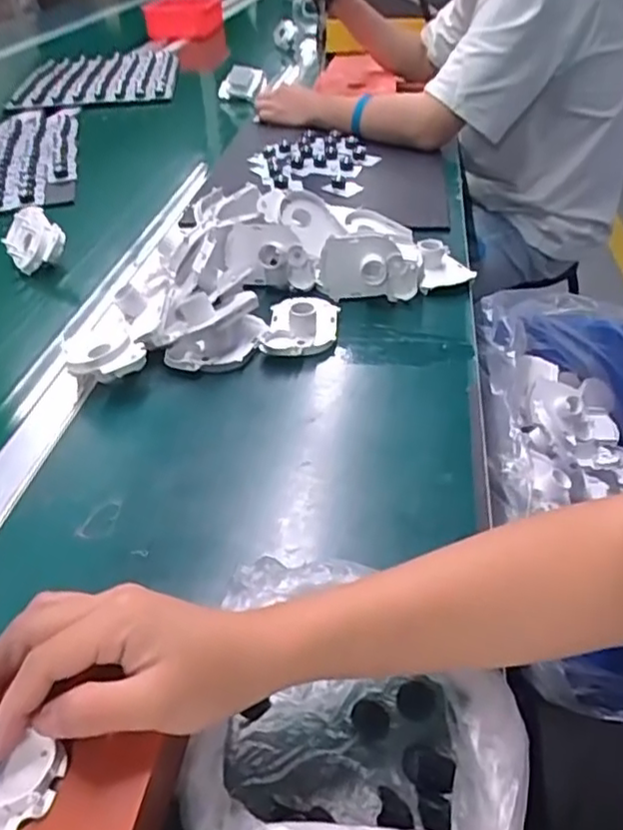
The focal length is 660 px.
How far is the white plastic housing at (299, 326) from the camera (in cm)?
64.7
